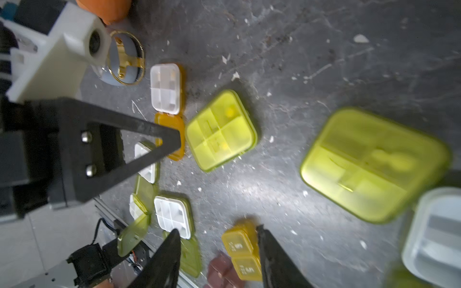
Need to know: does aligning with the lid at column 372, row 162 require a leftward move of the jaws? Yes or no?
no
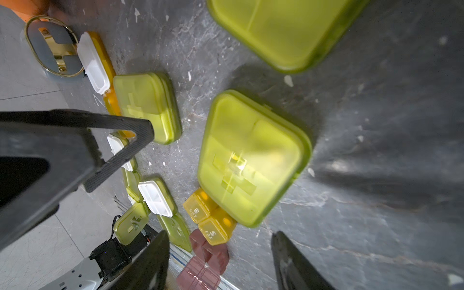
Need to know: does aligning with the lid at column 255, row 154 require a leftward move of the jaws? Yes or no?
no
